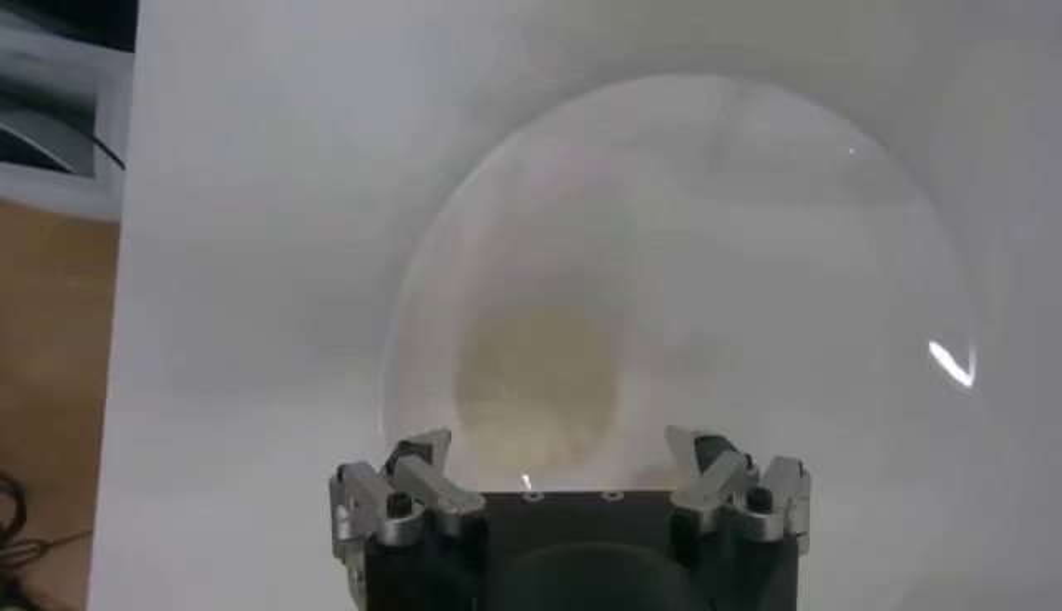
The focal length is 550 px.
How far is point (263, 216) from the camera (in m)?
0.26
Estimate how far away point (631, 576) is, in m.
0.12
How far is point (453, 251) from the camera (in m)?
0.26
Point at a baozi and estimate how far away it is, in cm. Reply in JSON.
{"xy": [535, 391], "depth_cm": 27.5}
